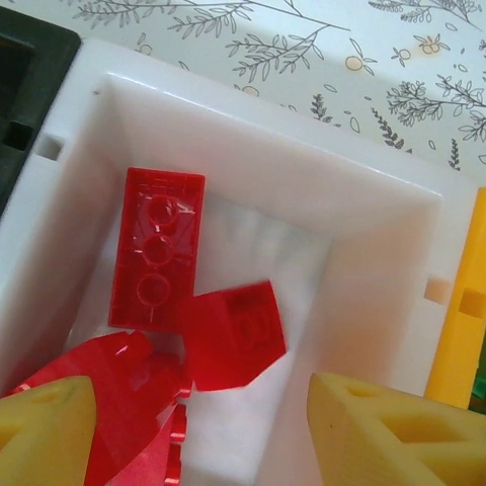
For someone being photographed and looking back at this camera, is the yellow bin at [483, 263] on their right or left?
left
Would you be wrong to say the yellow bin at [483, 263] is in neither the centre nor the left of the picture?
no
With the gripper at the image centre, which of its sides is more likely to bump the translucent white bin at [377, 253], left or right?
right
